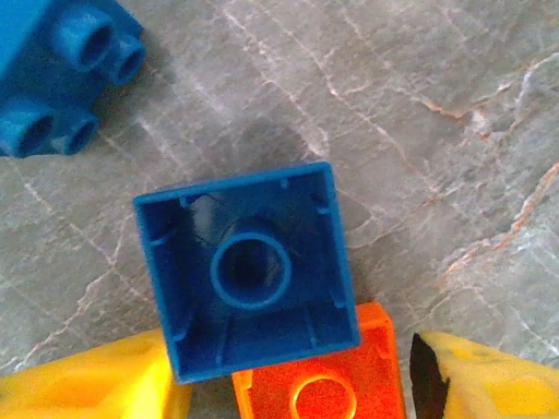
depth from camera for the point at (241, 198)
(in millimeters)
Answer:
roughly 89 millimeters
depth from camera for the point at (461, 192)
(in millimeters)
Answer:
roughly 92 millimeters
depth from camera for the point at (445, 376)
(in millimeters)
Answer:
roughly 79 millimeters
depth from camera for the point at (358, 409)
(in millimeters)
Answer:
roughly 89 millimeters
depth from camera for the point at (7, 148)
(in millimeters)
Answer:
roughly 63 millimeters
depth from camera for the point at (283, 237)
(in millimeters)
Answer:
roughly 84 millimeters
